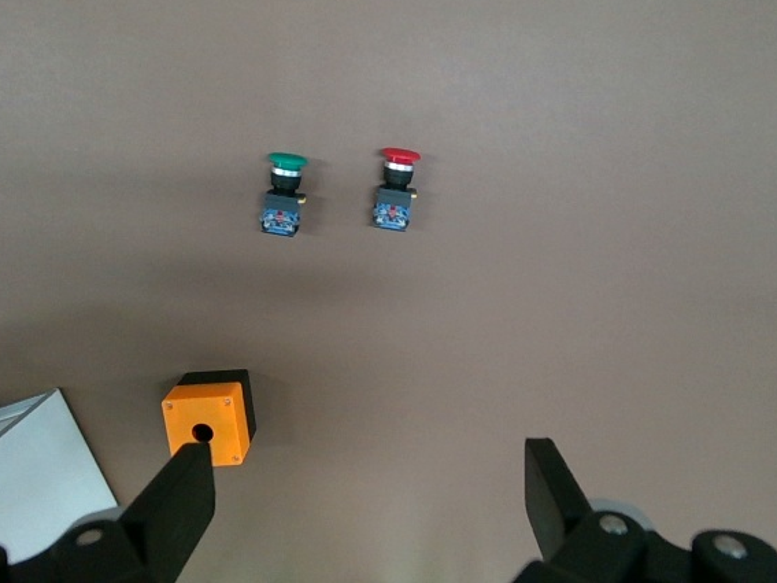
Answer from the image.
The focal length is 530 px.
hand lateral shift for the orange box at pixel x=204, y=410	18.6 centimetres to the left
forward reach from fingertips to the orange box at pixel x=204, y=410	35.3 centimetres
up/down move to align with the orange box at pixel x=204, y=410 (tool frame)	13.7 centimetres down
